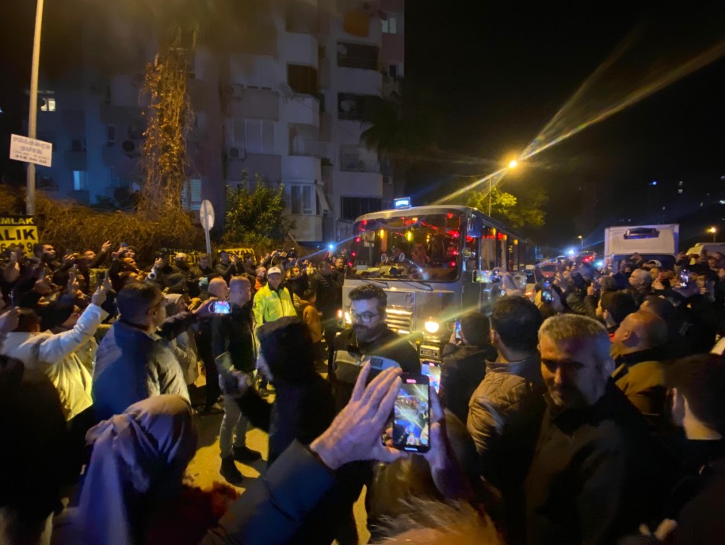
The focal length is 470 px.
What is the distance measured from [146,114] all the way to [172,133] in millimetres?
2585

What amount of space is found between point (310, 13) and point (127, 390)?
115 ft

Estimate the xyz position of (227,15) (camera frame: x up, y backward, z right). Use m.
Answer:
(15.33, -28.24, -8.07)

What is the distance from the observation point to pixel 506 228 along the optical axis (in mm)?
10892

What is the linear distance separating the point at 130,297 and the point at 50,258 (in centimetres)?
814

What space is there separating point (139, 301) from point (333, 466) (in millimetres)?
2460

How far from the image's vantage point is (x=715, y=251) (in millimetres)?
20982

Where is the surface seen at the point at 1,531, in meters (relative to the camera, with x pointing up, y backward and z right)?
(-1.31, -2.40, -1.83)

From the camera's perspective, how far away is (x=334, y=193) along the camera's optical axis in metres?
34.0

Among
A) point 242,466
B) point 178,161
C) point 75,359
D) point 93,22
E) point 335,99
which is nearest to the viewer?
point 75,359

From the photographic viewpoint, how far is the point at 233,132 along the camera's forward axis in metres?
29.5

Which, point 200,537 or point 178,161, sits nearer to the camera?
point 200,537

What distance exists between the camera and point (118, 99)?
1062 inches

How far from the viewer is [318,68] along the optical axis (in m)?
33.0

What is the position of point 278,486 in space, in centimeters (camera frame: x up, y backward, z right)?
(-57, -123, -22)

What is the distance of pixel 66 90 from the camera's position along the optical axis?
28.3 m

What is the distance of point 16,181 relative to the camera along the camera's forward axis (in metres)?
27.1

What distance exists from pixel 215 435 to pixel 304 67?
30.1 metres

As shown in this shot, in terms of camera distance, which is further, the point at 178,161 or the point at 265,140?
the point at 265,140

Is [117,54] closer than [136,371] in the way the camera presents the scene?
No

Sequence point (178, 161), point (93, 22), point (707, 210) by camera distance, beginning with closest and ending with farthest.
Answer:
1. point (178, 161)
2. point (93, 22)
3. point (707, 210)

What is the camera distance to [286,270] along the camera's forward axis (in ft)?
37.1

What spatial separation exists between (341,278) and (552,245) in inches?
1613
